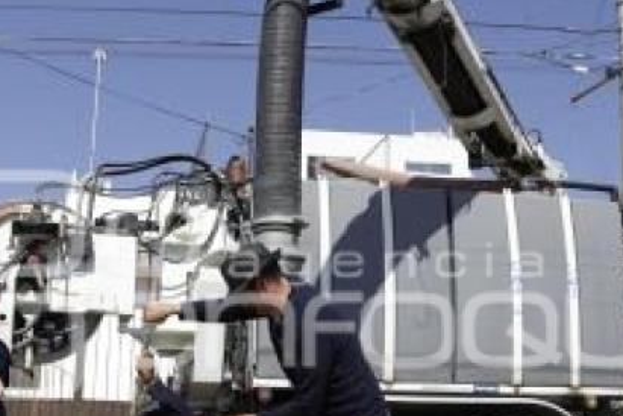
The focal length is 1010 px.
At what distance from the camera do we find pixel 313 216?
8.09 meters

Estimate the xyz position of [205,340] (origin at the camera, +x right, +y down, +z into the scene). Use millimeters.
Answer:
(-894, 1116, 8449)

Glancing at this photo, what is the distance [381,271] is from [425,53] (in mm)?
2470

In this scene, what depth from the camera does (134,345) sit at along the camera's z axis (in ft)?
40.8

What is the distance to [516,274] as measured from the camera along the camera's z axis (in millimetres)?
8409

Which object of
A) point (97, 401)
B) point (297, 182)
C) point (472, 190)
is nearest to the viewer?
point (297, 182)

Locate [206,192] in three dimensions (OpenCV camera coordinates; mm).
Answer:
(-939, -140, 9080)

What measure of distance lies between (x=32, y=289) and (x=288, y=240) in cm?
236

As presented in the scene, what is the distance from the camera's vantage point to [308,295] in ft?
15.2

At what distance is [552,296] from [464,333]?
83 cm

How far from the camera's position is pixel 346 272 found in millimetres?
8035

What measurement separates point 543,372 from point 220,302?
3920 millimetres

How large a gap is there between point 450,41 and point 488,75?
2.07 ft

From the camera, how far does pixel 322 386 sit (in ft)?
14.6

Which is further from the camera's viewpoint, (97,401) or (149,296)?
(97,401)

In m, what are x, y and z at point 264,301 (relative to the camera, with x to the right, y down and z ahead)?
(-0.22, 0.43, 4.67)

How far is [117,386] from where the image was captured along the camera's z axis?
13161mm

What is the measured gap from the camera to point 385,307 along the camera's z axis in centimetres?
804

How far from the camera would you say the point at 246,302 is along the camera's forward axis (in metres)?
4.74

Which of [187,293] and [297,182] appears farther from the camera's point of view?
[187,293]

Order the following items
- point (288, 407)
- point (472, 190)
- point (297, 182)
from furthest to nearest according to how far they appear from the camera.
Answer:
point (472, 190), point (297, 182), point (288, 407)

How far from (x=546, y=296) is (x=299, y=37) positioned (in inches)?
117

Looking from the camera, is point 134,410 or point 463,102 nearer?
point 134,410
